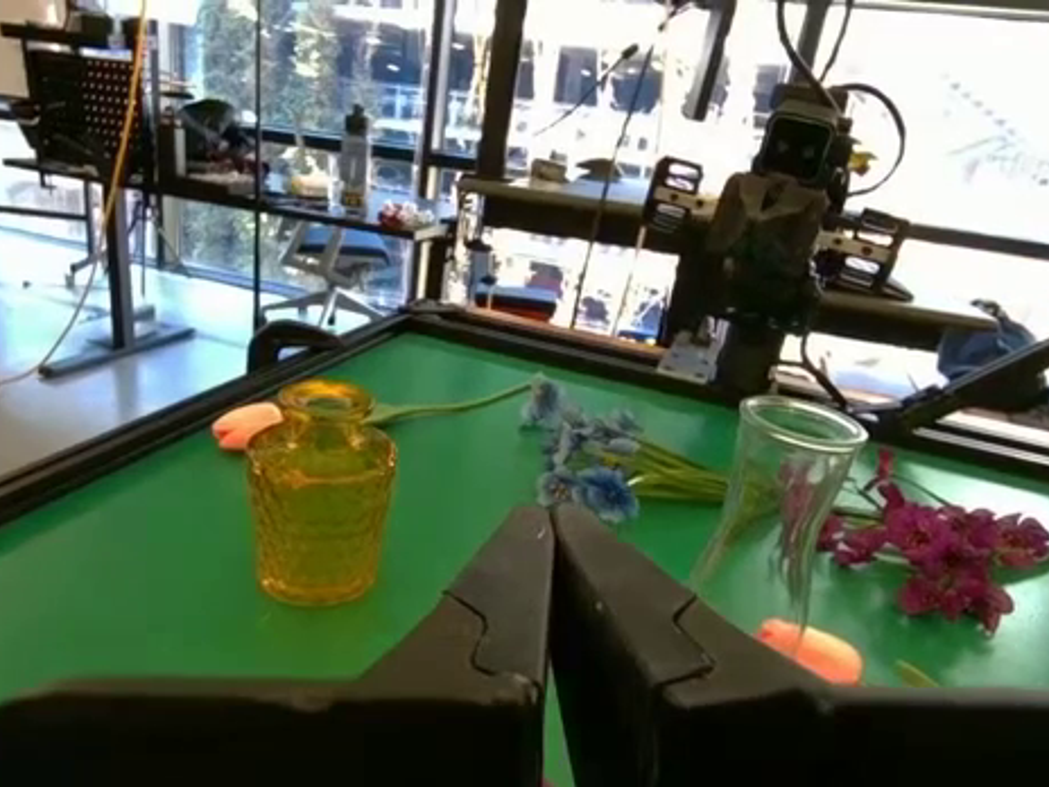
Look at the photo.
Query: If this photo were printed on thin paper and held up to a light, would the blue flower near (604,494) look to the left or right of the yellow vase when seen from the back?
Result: left
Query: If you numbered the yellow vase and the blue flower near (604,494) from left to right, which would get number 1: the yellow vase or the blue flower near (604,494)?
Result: the yellow vase
